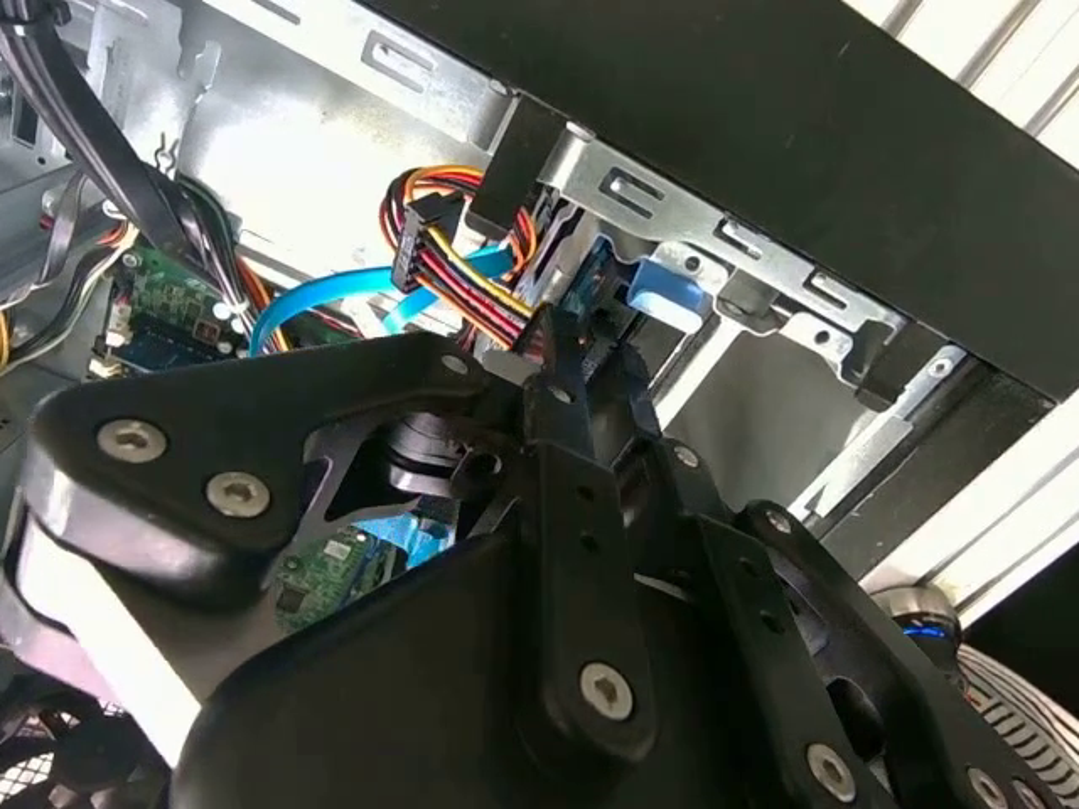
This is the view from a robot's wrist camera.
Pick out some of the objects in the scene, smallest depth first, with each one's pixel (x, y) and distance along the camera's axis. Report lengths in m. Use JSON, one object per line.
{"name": "blue plastic latch", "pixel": [671, 299], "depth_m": 0.141}
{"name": "black cable bundle", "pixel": [41, 66], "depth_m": 0.147}
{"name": "multicolored power cable", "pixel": [491, 307], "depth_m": 0.151}
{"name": "blue flat cable", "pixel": [496, 260], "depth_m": 0.202}
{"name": "green circuit board", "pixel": [162, 290], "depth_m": 0.297}
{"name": "black cable bundle", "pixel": [69, 309], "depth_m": 0.299}
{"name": "green circuit board", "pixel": [322, 577], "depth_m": 0.395}

